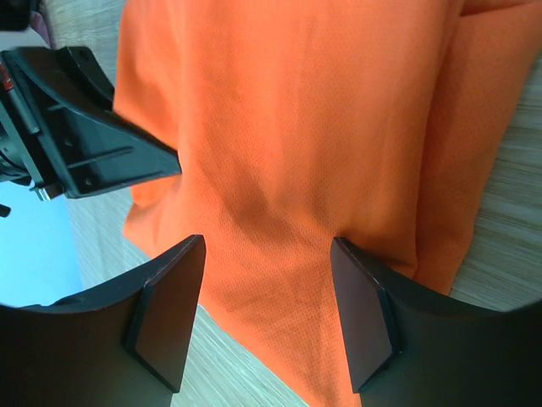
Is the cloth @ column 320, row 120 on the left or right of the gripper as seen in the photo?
right

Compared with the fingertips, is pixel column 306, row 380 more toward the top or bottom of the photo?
bottom

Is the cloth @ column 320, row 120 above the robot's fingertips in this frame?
yes

